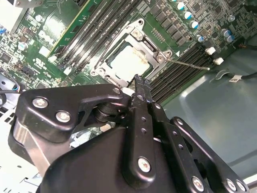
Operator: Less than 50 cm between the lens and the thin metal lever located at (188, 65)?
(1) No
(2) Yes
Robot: 2
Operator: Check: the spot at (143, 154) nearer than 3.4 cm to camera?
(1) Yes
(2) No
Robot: 2
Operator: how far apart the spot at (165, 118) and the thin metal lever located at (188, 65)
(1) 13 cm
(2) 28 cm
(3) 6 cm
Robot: 1
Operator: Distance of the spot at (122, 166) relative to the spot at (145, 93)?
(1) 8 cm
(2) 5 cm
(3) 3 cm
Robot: 1
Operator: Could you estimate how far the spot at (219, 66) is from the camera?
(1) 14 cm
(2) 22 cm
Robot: 2
